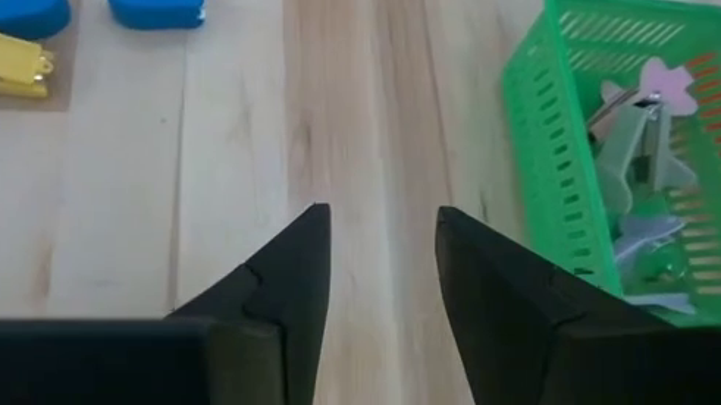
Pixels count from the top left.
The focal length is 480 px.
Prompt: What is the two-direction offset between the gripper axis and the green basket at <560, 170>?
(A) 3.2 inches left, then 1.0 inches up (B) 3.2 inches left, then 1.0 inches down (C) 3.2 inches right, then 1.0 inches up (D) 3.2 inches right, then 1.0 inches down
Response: (D) 3.2 inches right, then 1.0 inches down

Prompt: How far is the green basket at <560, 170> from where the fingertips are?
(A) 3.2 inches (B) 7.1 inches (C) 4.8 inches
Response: (C) 4.8 inches

